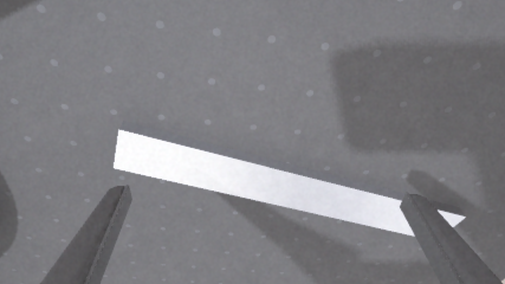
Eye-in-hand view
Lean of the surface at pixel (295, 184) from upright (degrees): 90
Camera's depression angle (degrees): 50
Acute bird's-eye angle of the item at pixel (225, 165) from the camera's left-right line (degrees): 21
